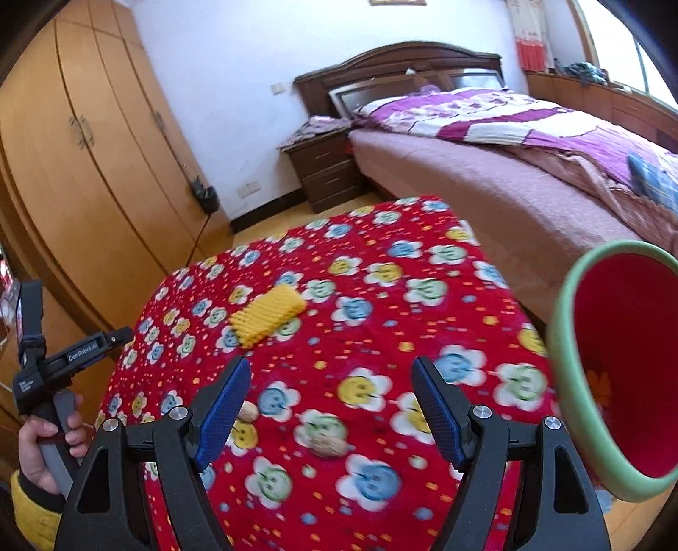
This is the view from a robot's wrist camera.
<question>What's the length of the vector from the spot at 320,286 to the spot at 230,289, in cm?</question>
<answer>approx 14.7 cm</answer>
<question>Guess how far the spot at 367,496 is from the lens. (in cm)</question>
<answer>12.7 cm.</answer>
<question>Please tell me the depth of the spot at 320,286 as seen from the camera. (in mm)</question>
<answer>The camera is 297 mm from the spot at 320,286.</answer>
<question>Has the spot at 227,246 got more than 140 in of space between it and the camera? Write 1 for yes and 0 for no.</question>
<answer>0</answer>
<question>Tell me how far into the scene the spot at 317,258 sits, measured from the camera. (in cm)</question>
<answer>I'd say 34.1 cm.</answer>
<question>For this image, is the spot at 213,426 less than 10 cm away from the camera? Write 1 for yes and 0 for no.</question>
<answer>1</answer>
